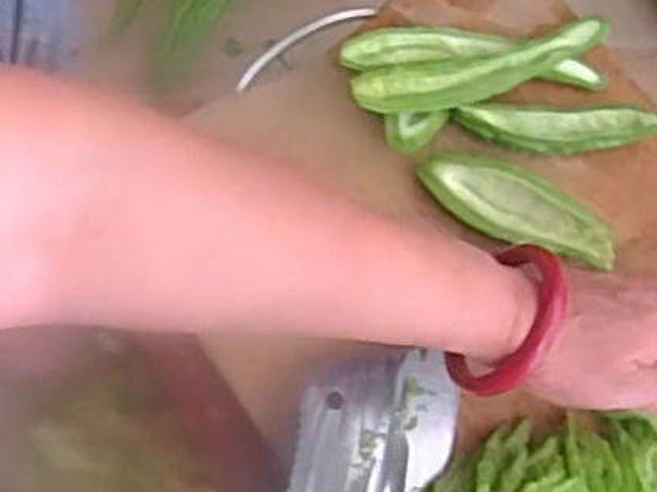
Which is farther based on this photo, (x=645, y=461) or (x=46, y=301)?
(x=645, y=461)

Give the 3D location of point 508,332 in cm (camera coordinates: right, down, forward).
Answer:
(7.6, 3.7, 42.7)

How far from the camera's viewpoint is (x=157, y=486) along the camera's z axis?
0.690m

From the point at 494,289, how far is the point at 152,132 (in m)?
0.172

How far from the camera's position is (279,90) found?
1.894 feet

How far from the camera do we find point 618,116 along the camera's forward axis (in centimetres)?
56.1

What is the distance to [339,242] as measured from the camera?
367 mm

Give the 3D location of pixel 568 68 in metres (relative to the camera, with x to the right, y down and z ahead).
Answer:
(0.136, -0.101, 0.568)

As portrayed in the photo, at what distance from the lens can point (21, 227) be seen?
0.958 ft

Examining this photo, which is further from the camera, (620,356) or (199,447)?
(199,447)

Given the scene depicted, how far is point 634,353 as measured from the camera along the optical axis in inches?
17.56

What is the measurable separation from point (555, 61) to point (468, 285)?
8.04 inches

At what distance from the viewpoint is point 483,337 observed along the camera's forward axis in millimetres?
424

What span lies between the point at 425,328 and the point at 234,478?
329 millimetres

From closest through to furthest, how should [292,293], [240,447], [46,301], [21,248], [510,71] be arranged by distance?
[21,248] < [46,301] < [292,293] < [510,71] < [240,447]

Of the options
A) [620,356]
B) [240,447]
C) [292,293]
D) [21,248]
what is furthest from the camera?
[240,447]

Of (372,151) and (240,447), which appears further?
(240,447)

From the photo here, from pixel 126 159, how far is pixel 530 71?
12.14 inches

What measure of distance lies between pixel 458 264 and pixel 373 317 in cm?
4.6

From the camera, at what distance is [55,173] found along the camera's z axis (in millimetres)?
297

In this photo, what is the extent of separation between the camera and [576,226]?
532 mm

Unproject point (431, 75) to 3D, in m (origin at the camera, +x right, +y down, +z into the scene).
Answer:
(0.057, -0.094, 0.548)

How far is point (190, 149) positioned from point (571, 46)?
0.308 meters
